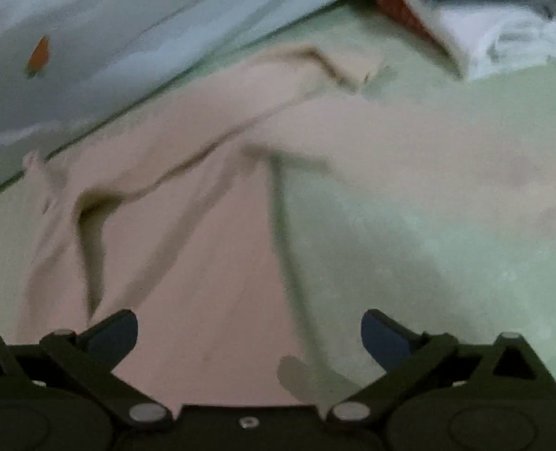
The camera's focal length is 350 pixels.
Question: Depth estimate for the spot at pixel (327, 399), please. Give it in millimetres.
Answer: ~182 mm

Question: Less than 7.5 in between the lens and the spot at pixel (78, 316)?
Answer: no

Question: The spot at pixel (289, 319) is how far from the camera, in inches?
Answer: ~8.6 in

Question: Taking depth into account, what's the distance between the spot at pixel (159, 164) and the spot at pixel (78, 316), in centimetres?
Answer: ~18.2 cm

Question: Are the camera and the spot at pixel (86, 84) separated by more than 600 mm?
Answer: no

